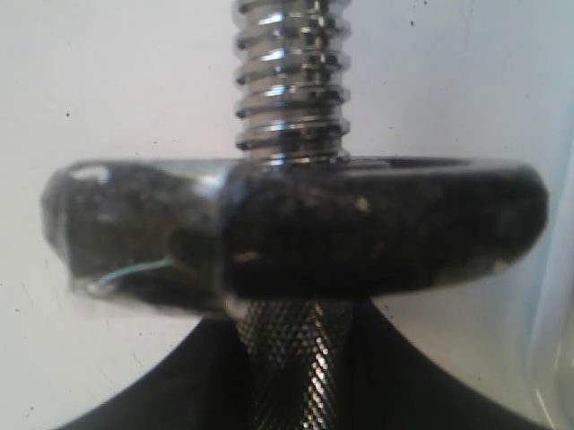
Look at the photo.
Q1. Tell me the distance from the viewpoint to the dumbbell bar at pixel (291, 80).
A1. About 0.085 meters

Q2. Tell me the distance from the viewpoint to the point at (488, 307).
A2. About 0.144 meters

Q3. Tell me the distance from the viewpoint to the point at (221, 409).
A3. About 0.072 meters

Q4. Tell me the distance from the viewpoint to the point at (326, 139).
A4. About 0.088 meters

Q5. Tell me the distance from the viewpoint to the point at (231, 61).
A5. About 0.158 meters

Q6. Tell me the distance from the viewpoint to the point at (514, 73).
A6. About 0.137 meters

